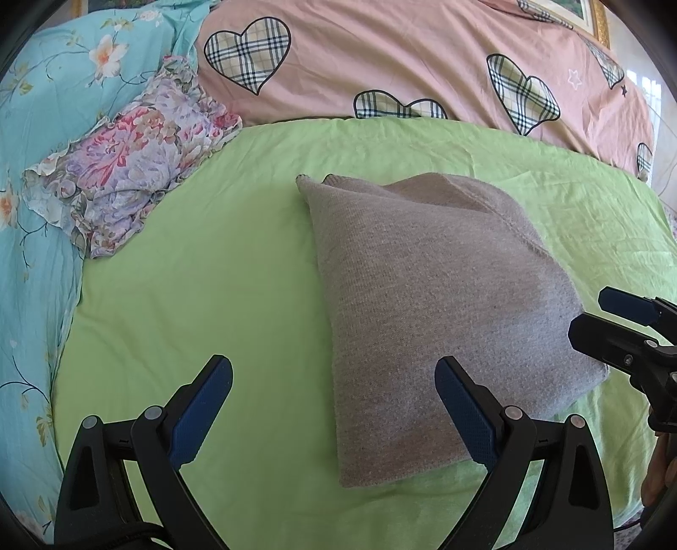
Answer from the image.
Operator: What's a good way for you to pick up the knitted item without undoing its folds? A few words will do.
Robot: Support it from underneath, keeping it level
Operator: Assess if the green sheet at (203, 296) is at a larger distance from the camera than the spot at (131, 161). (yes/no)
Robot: No.
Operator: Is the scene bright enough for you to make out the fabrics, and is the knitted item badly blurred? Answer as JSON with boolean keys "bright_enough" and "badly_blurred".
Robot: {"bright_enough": true, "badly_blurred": false}
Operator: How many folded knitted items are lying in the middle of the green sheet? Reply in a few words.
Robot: Just one
